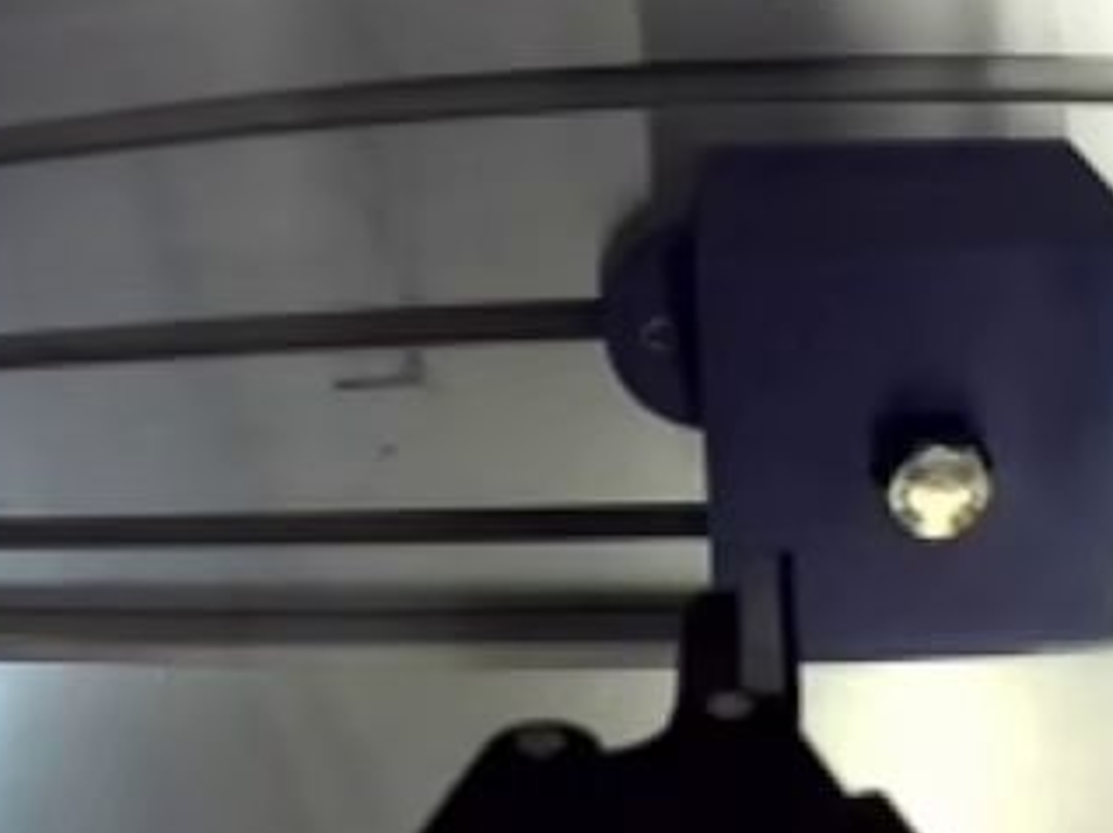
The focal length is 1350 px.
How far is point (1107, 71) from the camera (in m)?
0.26
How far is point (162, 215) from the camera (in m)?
0.27
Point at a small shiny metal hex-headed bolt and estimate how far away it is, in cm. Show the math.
Pixel: (943, 488)
Edges: (905, 526), (979, 451)
Size in pixels = sqrt((979 - 905)^2 + (526 - 451)^2) = 105 px
Physical size: about 1.7 cm
Depth = focal length * physical size / size in pixels = 1350 * 1.7 / 105 = 21.9 cm
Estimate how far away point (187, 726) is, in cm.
32.4
